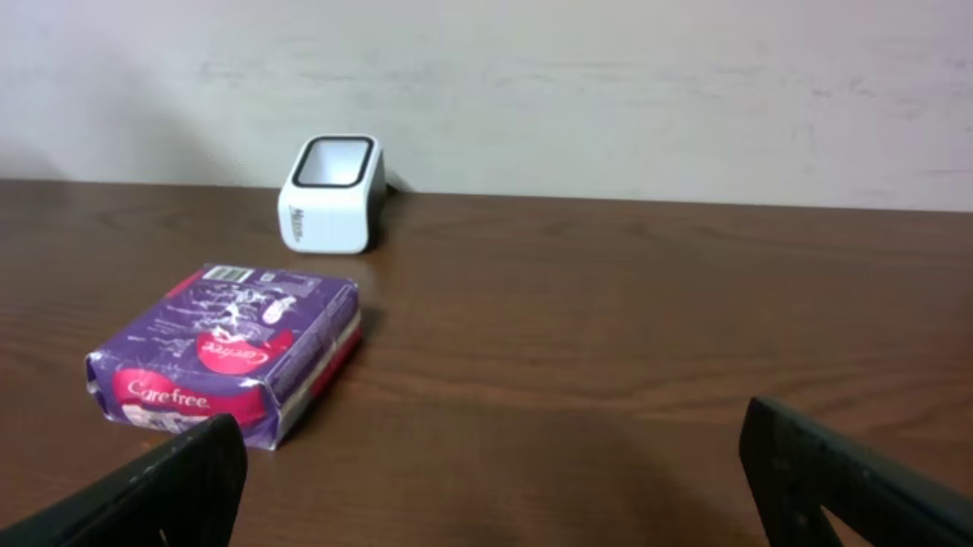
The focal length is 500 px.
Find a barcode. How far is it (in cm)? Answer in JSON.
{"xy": [231, 274], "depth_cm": 35.0}
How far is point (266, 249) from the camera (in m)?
0.501
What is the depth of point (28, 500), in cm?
26.6
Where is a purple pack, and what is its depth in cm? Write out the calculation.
Position in the image: (234, 350)
Opposite edges: (117, 332), (336, 369)
Apparent size = sqrt((336 - 117)**2 + (369 - 332)**2) = 222 px
True size ~ 13.2 cm
Depth = focal length * true size / apparent size = 500 * 13.2 / 222 = 29.7 cm
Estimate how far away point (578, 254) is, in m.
0.485
